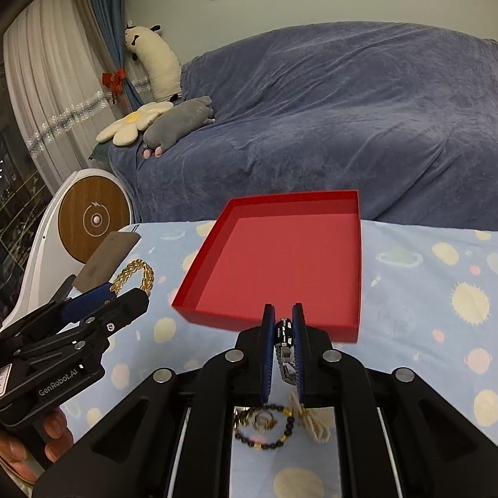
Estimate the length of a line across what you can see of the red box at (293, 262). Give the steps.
Actual size ~ 25.1 cm
Edges: (196, 255), (361, 267)
Size in the image = sqrt((361 - 196)**2 + (267 - 255)**2) = 165 px
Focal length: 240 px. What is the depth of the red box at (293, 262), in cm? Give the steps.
Distance from the camera = focal length * actual size / size in the image = 240 * 25.1 / 165 = 36.5 cm
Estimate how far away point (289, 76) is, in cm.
92.6
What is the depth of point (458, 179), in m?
0.599
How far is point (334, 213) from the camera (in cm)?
41.4
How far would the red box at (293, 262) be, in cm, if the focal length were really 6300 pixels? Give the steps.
Distance from the camera = focal length * actual size / size in the image = 6300 * 25.1 / 165 = 958.4 cm
